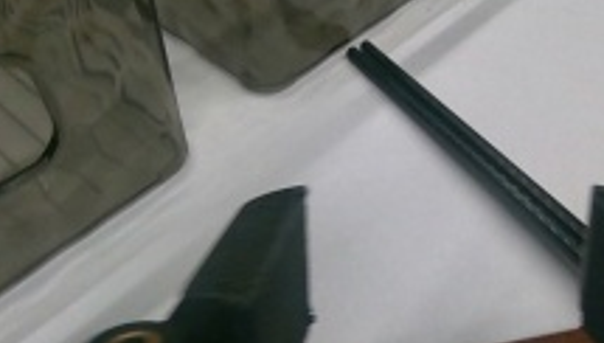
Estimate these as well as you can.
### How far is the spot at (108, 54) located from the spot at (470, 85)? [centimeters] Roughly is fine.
12 centimeters

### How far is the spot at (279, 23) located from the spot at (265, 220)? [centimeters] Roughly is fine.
11 centimeters

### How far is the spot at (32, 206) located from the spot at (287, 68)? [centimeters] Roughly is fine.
9 centimeters

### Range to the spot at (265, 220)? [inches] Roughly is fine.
4 inches

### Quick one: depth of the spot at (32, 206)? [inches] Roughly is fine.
6 inches

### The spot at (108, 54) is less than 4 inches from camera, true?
no

